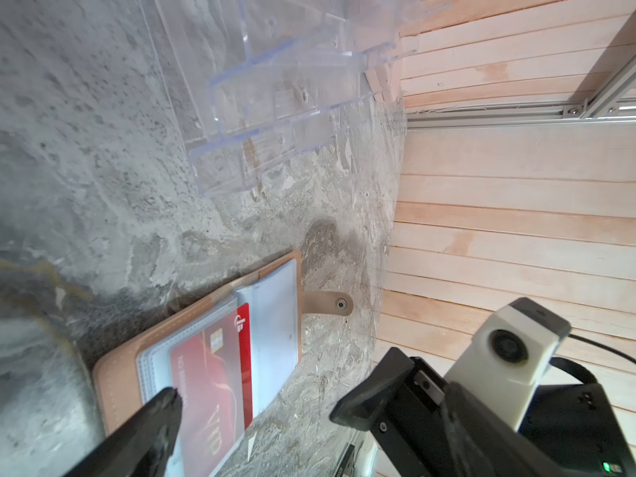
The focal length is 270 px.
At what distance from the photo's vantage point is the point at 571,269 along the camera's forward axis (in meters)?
0.617

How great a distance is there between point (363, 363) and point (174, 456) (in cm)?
50.4

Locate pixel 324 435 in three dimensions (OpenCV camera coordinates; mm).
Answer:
(10, 266, 379)

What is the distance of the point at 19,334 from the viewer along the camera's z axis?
0.080 meters

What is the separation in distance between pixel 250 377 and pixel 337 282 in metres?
0.189

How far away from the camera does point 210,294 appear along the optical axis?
0.473 ft

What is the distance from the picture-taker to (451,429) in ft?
0.288

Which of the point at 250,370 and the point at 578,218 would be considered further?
the point at 578,218

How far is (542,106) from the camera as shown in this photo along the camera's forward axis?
623 mm

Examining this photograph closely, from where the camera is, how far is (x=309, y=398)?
30.6cm

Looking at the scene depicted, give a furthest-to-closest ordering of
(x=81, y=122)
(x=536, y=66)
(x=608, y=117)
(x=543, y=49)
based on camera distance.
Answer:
(x=608, y=117) → (x=536, y=66) → (x=543, y=49) → (x=81, y=122)

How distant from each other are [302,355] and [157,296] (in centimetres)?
18.5

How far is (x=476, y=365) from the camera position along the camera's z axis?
0.168 meters

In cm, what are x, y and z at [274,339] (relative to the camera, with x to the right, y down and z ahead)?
(-3.3, 7.1, 19.6)

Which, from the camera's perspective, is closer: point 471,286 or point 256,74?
point 256,74

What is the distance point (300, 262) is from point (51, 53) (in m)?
0.185

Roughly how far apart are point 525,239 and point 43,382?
0.815m

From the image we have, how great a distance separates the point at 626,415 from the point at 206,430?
34.30 inches

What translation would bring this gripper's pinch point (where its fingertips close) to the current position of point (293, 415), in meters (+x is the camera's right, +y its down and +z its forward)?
(-0.023, 0.120, 0.180)

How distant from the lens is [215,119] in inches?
5.45

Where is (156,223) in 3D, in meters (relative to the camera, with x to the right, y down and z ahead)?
(-0.071, -0.006, 0.116)

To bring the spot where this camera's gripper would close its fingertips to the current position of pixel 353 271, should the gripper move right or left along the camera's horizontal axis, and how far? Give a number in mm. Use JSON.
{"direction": "right", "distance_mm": 56}

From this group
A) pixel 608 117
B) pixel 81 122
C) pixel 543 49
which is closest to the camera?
pixel 81 122

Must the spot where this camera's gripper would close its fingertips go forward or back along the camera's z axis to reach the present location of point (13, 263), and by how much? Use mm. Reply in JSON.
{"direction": "back", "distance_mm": 17}

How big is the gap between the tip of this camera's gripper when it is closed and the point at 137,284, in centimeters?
8.4

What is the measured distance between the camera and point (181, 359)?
4.83 inches
